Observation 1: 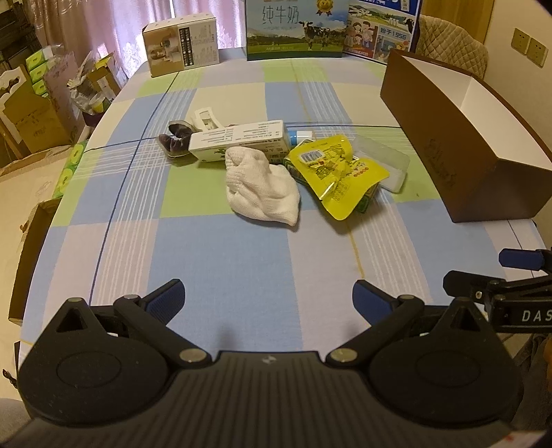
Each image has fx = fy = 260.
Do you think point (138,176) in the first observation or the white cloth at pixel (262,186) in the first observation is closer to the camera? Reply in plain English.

The white cloth at pixel (262,186) in the first observation, it seems.

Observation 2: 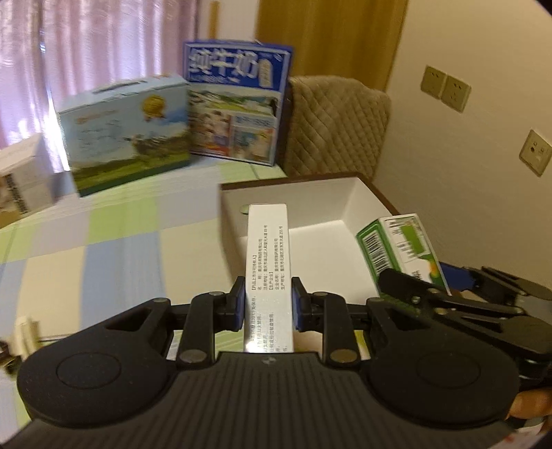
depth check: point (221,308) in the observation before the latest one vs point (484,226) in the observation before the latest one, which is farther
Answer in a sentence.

It would be point (484,226) in the observation before the latest one.

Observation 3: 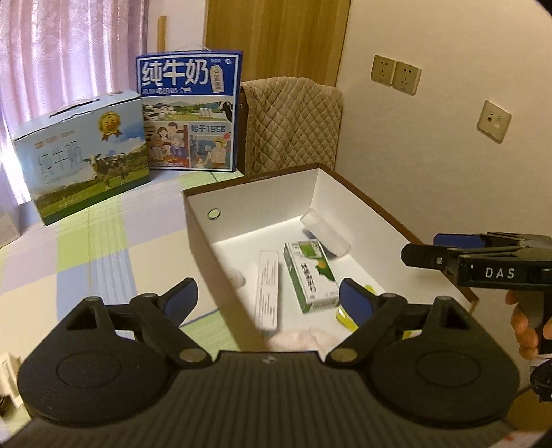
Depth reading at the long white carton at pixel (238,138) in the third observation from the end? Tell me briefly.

Roughly 30cm from the viewpoint.

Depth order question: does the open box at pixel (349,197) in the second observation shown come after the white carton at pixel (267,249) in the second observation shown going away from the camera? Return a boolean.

true

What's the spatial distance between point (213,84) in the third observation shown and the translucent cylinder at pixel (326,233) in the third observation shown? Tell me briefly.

Just about 37cm.

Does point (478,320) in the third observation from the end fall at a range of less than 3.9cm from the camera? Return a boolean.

false

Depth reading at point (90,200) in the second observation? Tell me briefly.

45cm from the camera.

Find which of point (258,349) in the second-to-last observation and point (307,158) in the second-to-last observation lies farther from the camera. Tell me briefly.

Point (307,158) in the second-to-last observation, by depth.

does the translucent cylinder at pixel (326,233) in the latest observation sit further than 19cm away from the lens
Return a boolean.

true

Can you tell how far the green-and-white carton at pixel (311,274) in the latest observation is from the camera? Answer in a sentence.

It's 36cm away.

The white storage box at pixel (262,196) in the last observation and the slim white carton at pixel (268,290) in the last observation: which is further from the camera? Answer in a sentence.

It would be the white storage box.

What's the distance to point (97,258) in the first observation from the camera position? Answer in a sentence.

I'd estimate 26cm.

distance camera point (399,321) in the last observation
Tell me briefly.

Maybe 8cm.

